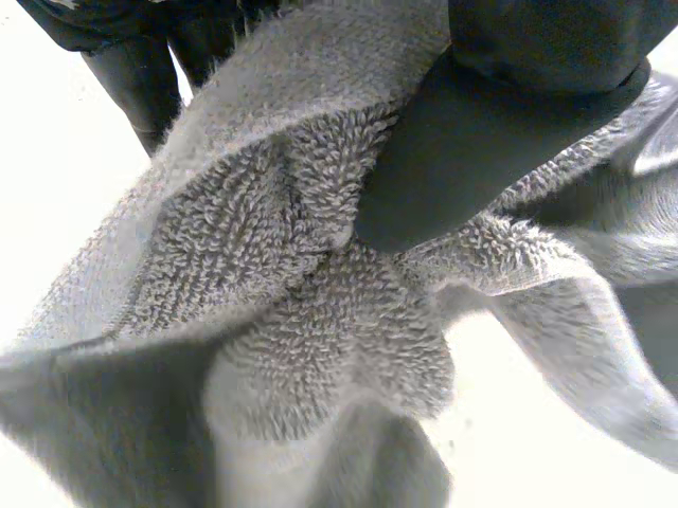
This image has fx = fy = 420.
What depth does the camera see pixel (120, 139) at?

21.5 inches or so.

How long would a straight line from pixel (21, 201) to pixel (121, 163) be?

Around 4.7 inches.

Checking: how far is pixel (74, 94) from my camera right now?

About 21.3 inches.

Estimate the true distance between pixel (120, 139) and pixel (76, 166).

Straight line: 2.5 inches.

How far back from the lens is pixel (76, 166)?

Close to 20.5 inches.

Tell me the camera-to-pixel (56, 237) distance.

Approximately 19.5 inches.

